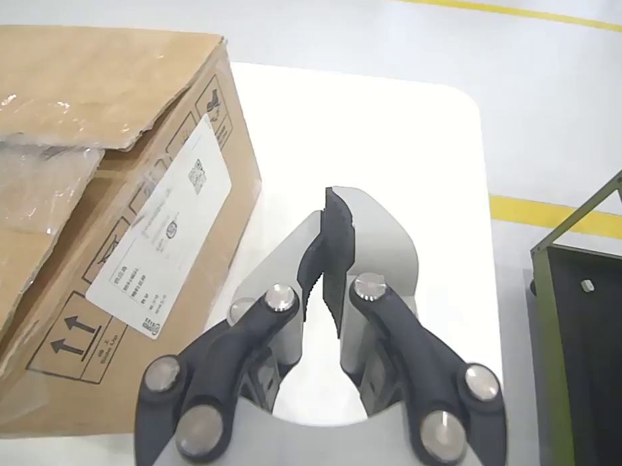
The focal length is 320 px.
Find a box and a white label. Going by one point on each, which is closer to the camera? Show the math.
Box: at (29, 300), depth ≈ 12.5 cm
White label: at (139, 283), depth ≈ 17.9 cm
Compare the depths: 12.5 < 17.9
Answer: box
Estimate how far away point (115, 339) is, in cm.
16.6
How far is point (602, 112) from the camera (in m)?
1.318
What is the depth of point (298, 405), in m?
0.239
